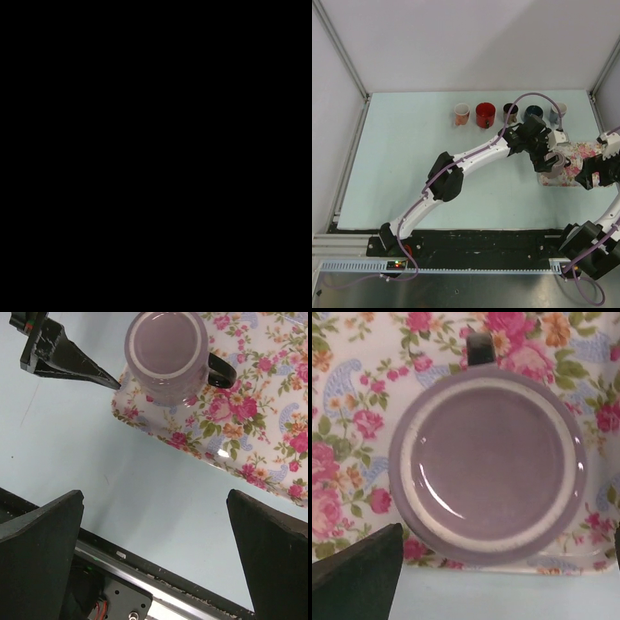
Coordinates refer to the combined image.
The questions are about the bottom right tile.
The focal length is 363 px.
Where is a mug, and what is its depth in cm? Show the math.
Location: (488, 473)
Opposite edges: (430, 387), (545, 547)
Size in the image = sqrt((545 - 430)**2 + (547 - 387)**2) = 197 px
Real size ~ 8.0 cm
Distance = focal length * real size / size in the image = 363 * 8.0 / 197 = 14.7 cm
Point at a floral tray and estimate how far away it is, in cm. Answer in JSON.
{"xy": [335, 404], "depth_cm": 22.9}
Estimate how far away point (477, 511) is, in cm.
14.5
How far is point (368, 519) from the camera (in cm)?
22.5
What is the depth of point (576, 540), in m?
0.23
